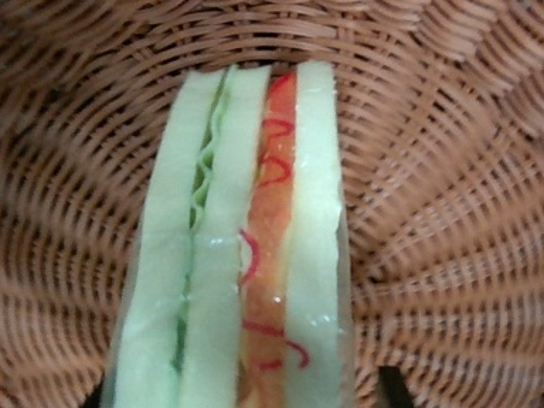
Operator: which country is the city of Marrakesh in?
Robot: Morocco
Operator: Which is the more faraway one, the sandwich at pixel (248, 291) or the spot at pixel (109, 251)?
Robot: spot at pixel (109, 251)
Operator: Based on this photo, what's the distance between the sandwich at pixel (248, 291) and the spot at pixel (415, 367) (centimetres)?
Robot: 11.4
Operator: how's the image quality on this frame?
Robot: It's a bit soft and low-res, but the main shapes are still readable.
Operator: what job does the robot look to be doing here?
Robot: Likely picking or placing a food item
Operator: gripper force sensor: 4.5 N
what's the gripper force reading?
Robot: 4.5 N
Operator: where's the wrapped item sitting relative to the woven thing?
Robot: The wrapped sandwich is inside the wicker basket.
